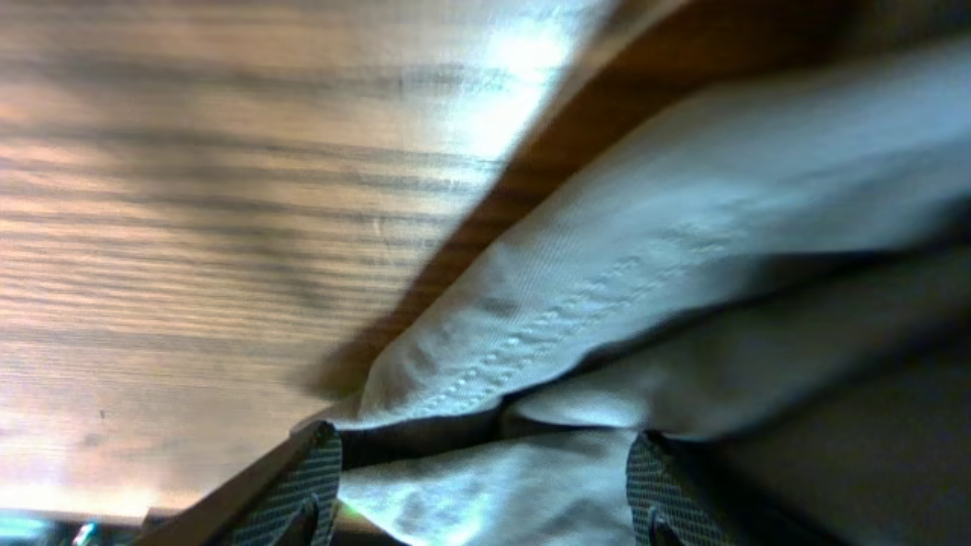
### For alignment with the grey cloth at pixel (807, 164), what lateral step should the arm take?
Seen from the wrist camera, the grey cloth at pixel (807, 164) is offset from the fingertips by 3.5 cm right.

